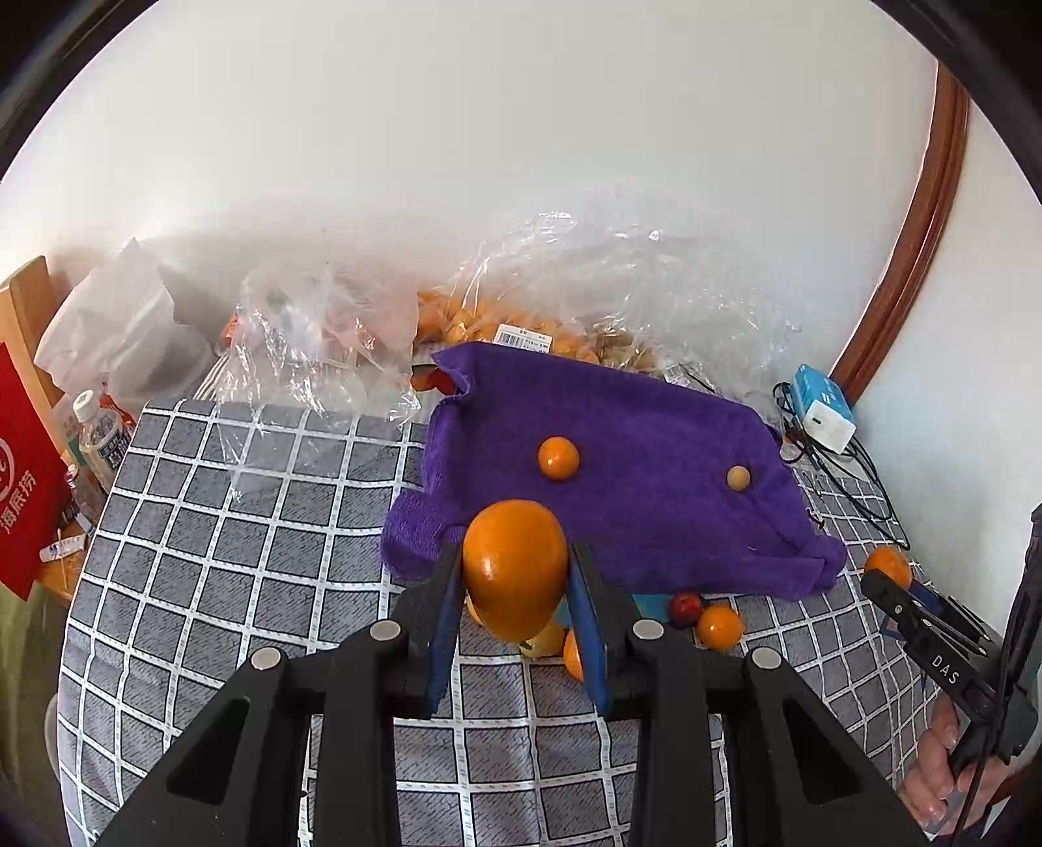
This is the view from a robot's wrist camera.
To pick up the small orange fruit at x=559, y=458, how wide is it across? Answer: roughly 0.032 m
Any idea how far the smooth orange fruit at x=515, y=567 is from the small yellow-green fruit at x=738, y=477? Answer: approx 0.316 m
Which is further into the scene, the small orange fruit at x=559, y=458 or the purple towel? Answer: The purple towel is more distant.
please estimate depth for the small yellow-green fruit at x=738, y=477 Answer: 0.337 m, roughly.
